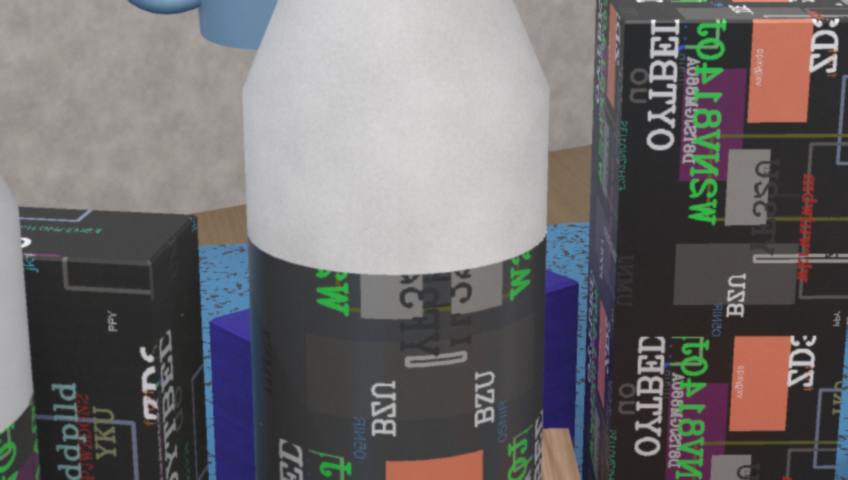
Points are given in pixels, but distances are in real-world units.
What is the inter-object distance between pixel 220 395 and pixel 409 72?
22.9cm

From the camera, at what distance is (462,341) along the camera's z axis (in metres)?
0.400

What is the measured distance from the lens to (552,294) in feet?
1.988

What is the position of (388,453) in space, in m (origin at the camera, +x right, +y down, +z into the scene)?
(-0.009, 0.051, 0.405)

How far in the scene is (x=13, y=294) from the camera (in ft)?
1.015

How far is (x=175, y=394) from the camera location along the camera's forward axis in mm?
405

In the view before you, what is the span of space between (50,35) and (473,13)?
3.250 meters

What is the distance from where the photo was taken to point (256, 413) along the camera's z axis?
0.431 meters

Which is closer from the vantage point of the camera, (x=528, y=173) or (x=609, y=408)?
(x=528, y=173)

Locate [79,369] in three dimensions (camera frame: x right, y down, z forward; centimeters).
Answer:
(-8.0, 3.0, 39.1)

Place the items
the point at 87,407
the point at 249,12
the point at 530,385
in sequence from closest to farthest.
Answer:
the point at 87,407 < the point at 530,385 < the point at 249,12

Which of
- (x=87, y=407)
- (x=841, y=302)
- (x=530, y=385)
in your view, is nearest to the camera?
(x=87, y=407)

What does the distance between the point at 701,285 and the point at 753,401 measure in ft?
0.132

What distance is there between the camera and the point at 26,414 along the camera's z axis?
318 millimetres

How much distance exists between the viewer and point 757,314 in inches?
19.27

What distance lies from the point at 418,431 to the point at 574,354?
0.225 meters

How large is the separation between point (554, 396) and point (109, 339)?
26.4 centimetres

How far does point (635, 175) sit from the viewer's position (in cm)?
47.6

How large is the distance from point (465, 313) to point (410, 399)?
25mm

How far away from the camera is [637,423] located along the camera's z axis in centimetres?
50.0

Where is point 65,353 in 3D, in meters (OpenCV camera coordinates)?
(-0.083, 0.026, 0.390)

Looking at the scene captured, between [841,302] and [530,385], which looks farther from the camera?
[841,302]
